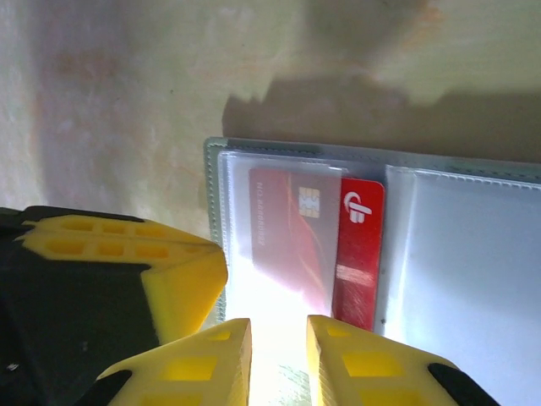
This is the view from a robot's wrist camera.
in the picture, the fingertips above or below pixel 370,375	above
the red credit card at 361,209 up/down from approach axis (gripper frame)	up by 2.4 centimetres
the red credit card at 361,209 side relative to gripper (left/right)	right
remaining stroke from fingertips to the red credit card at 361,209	3.0 centimetres
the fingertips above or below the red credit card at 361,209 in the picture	below
